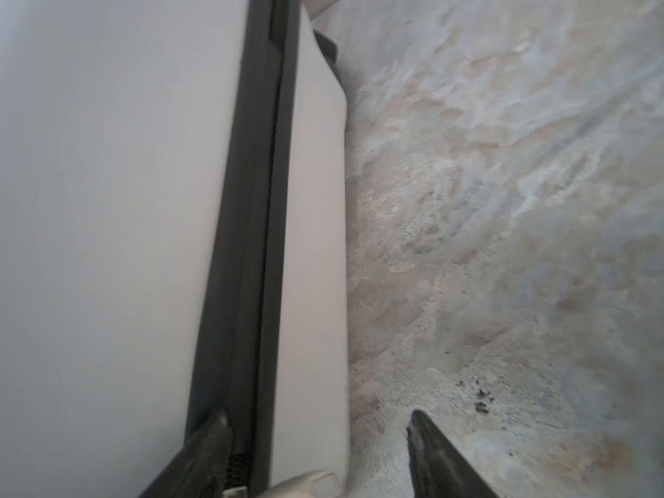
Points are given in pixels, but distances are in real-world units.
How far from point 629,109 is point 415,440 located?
0.624 ft

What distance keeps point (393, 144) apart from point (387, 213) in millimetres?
61

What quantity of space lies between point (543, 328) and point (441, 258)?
0.210 feet

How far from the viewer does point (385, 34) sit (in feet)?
0.999

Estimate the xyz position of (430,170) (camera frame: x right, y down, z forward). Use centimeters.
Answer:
(7.2, -5.3, 21.9)

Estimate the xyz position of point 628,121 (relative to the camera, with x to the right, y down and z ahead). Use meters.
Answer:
(0.149, -0.060, 0.159)

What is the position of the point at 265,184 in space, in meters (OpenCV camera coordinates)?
(-0.031, -0.027, 0.126)

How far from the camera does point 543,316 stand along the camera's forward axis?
149 millimetres

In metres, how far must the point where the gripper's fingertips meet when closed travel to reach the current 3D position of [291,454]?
0.037

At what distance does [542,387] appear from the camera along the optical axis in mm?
139

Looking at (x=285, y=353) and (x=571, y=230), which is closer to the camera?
(x=285, y=353)

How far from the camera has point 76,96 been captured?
8.3cm

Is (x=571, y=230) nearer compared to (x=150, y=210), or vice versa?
(x=150, y=210)

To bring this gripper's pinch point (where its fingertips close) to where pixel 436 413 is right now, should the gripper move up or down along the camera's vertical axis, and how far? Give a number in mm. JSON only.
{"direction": "down", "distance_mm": 32}

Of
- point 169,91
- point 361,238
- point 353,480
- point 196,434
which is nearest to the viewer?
point 196,434

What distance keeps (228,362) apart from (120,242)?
2.05 inches

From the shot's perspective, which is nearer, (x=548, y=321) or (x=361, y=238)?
(x=548, y=321)

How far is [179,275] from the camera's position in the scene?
9.3 cm

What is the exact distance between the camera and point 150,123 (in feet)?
0.316

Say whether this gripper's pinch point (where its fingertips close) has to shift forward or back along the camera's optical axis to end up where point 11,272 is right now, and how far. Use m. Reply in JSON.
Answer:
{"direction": "back", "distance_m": 0.024}

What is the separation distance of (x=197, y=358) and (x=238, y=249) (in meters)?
0.039

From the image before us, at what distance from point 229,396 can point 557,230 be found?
0.179 metres

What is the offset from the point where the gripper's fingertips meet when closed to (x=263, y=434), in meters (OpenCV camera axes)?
(-0.019, 0.012, 0.014)

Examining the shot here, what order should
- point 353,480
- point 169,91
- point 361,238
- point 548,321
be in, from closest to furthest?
point 169,91
point 548,321
point 353,480
point 361,238

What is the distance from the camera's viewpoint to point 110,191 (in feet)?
0.273

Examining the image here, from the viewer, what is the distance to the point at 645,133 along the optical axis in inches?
6.02

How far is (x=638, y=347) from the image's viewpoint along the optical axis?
12.7cm
